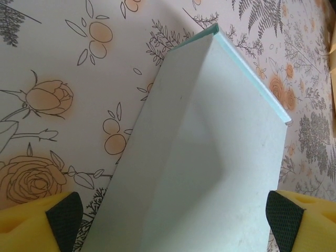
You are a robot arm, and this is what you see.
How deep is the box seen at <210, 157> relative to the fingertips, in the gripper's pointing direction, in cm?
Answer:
Approx. 1.3 cm.
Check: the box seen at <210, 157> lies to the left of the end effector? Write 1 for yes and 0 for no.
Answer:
0
